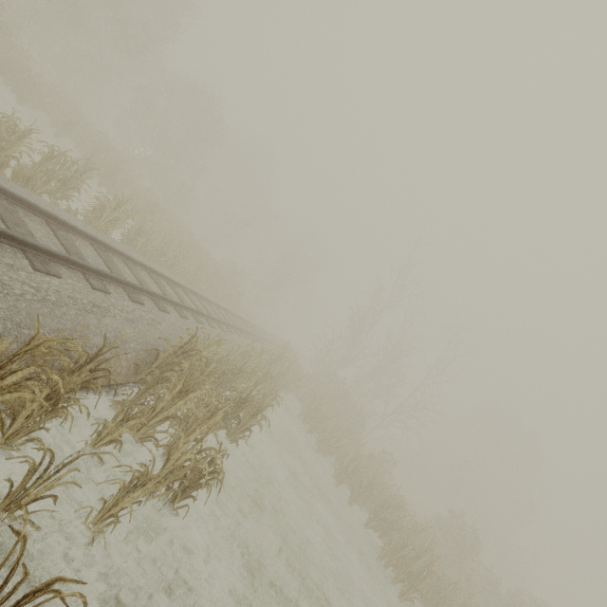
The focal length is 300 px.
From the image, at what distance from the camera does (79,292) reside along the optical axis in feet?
18.3

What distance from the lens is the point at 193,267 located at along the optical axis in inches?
637

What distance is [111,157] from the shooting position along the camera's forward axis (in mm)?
18906

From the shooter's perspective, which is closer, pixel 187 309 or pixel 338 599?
pixel 338 599

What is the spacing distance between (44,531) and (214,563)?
9.41 feet

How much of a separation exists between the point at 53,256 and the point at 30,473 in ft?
13.2

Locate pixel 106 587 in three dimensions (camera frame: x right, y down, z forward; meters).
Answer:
(-2.32, 3.34, 3.57)

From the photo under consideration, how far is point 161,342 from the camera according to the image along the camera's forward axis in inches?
294

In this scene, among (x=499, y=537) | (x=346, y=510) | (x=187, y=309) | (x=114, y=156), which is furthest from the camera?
(x=499, y=537)

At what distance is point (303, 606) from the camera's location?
20.4 ft

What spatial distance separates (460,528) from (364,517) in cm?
1063

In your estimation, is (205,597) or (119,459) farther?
(119,459)

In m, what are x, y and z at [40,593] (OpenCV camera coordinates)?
(-1.50, 1.65, 1.73)

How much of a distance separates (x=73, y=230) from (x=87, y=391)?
4.71 metres

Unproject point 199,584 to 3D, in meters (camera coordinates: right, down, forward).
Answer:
(-1.58, 4.28, 4.62)

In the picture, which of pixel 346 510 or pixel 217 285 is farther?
pixel 217 285

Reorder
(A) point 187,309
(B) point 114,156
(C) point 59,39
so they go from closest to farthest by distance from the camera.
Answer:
(A) point 187,309, (B) point 114,156, (C) point 59,39

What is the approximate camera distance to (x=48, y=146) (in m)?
8.76
